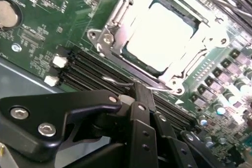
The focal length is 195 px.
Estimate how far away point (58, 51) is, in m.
0.155
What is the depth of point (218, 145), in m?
0.221
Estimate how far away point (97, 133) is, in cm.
10.9
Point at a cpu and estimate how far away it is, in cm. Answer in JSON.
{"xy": [160, 32], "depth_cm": 15.1}
